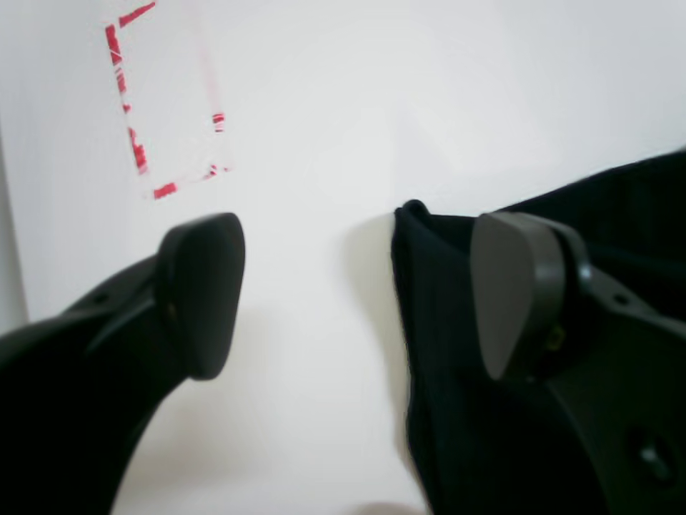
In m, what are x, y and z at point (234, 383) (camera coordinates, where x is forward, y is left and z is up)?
(0.280, 0.077, -0.089)

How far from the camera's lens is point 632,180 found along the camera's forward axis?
0.185 m

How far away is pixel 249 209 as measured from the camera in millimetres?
280

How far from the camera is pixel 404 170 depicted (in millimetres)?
235

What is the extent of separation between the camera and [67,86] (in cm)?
35.5

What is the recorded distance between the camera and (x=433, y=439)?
214 millimetres

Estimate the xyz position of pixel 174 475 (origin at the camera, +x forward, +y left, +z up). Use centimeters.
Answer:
(29.3, 12.4, -16.1)

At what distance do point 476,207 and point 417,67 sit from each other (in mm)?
94

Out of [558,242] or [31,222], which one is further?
[31,222]

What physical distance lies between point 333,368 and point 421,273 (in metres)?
0.086

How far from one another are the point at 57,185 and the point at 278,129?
0.729ft

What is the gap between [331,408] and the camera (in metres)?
0.249

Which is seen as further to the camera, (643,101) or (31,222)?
(31,222)

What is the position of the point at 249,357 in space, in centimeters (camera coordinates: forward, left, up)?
(27.6, 6.5, -7.0)

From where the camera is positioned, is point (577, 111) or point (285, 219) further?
point (285, 219)

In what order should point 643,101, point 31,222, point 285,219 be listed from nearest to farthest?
point 643,101 < point 285,219 < point 31,222

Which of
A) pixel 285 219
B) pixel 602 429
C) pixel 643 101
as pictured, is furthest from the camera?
pixel 285 219

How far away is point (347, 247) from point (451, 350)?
0.089 meters

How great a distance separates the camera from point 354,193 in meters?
0.249

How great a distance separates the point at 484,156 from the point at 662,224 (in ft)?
0.310

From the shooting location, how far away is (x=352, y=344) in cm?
24.5

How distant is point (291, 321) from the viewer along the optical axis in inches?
10.40

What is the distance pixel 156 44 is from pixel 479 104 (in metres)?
0.266
